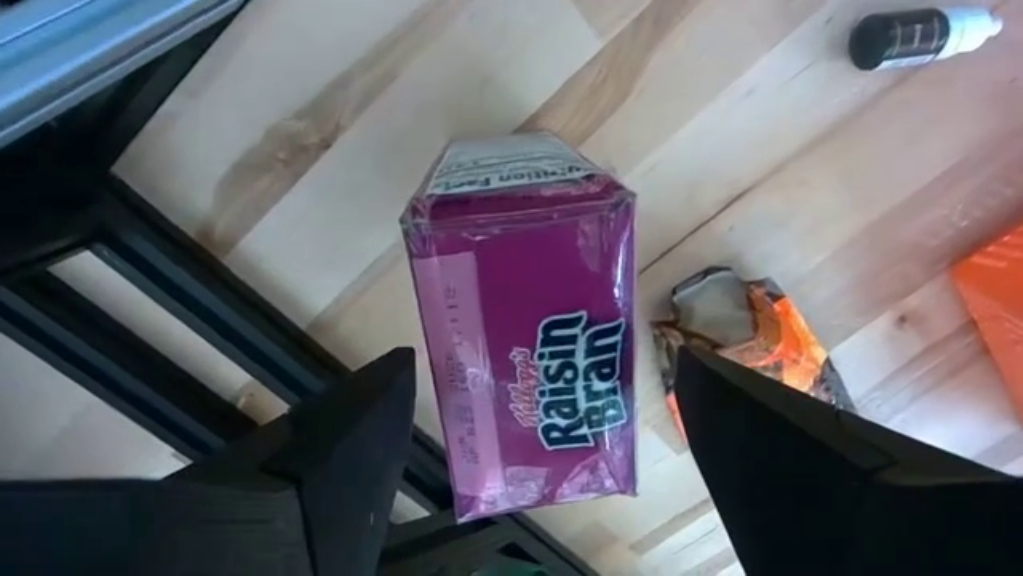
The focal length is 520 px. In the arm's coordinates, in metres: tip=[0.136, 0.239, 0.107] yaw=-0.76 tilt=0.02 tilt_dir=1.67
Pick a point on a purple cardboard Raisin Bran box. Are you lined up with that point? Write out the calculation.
Purple cardboard Raisin Bran box: pixel (528, 330)
Where the gripper would land: (559, 374)
Gap right in the image ≈ -0.007 m
Gap up in the image ≈ 0.014 m
Image right, in the arm's axes = (cos(yaw), sin(yaw)) = (cos(-0.76), sin(-0.76)) = (0.725, -0.689)
Image up, in the arm's axes = (-sin(yaw), cos(yaw)) = (0.689, 0.725)
Move = gap right × image right + gap up × image up = -0.007 × (0.725, -0.689) + 0.014 × (0.689, 0.725) = (0.005, 0.015) m
Target = tip + move = (0.136, 0.239) + (0.005, 0.015) = (0.141, 0.254) m
Distance to move = √(0.005² + 0.015²) = 0.016 m
Lined up (within 0.02 m)? 0.016 < 0.02, so yes
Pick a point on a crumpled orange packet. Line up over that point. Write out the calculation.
Crumpled orange packet: pixel (748, 344)
Where the gripper would land: (559, 374)
Gap right in the image ≈ 0.083 m
Gap up in the image ≈ -0.036 m (measured parallel to the ground, though from here the point appears above the landing spot)
Image right, in the arm's axes = (cos(yaw), sin(yaw)) = (cos(-0.76), sin(-0.76)) = (0.725, -0.689)
Image up, in the arm's axes = (-sin(yaw), cos(yaw)) = (0.689, 0.725)
Move = gap right × image right + gap up × image up = 0.083 × (0.725, -0.689) + (-0.036) × (0.689, 0.725) = (0.035, -0.083) m
Target = tip + move = (0.136, 0.239) + (0.035, -0.083) = (0.171, 0.156) m
Distance to move = √(0.035² + (-0.083)²) = 0.090 m
Lined up before the move (within 0.02 m)? 0.090 ≥ 0.02, so no
